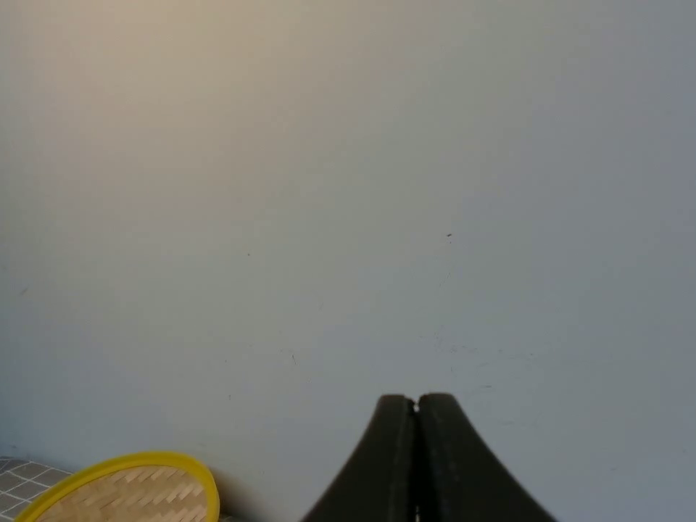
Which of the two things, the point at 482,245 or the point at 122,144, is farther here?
the point at 122,144

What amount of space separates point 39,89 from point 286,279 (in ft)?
1.37

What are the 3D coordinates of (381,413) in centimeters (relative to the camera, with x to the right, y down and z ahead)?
(0.5, 2.4, 10.3)

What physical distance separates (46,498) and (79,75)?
1.765 feet

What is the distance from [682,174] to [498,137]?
161 mm

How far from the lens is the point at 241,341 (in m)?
0.81

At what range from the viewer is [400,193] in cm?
66.3

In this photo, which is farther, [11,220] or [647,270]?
[11,220]

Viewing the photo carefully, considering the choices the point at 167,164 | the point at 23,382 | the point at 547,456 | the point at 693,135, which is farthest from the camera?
the point at 23,382

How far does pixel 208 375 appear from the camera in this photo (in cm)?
85.2

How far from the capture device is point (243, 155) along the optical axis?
29.39 inches

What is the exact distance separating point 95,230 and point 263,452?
1.189 ft

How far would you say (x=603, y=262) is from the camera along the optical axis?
0.58 m

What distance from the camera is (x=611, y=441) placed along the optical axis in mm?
623

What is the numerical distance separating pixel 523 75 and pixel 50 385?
818 millimetres

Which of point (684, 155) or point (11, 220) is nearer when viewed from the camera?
point (684, 155)

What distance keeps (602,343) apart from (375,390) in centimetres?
25.7

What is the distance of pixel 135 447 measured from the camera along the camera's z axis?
95.3 centimetres

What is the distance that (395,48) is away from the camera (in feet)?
2.06

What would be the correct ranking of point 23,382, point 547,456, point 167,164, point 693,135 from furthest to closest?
point 23,382, point 167,164, point 547,456, point 693,135

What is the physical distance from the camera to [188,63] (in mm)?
753

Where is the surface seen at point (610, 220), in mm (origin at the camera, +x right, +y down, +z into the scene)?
(234, -36, 573)

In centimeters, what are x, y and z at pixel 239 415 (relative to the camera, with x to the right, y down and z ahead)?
(-13.7, 19.7, 84.4)
